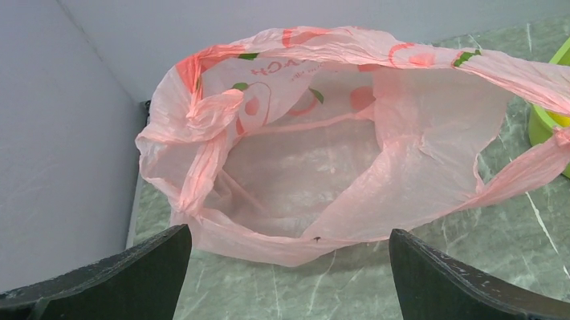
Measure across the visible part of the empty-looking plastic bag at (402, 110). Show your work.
Physical size: about 30.6 cm
Endpoints: (154, 186), (557, 64)
Size in the image = sqrt((557 - 154)^2 + (186 - 64)^2) = 421 px
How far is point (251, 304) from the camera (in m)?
0.396
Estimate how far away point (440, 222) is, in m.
0.412
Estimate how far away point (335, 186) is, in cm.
45.6
